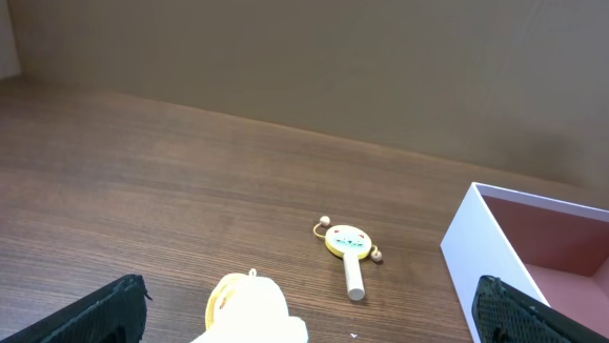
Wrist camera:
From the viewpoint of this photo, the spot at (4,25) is 22.4in away.
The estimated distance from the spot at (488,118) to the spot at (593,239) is 10.7in.
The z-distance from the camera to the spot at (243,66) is 22.8in.
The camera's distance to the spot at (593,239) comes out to 14.4in.
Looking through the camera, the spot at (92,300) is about 3.0in away.
